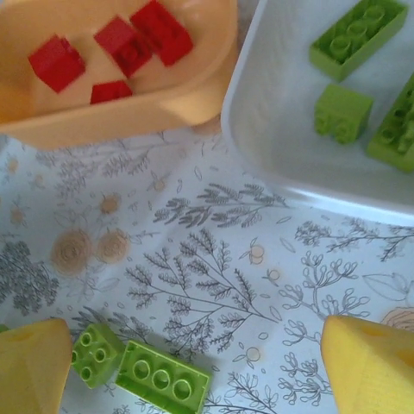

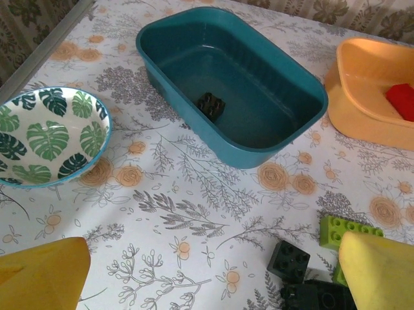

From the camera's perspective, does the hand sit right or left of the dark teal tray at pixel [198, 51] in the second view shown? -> right
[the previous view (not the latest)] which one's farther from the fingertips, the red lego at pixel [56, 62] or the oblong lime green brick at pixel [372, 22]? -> red lego
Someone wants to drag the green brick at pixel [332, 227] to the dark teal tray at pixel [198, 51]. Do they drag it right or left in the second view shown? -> left
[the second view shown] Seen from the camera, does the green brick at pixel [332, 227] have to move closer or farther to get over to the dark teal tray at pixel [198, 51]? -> farther
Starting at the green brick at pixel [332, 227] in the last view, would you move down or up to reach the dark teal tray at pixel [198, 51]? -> up
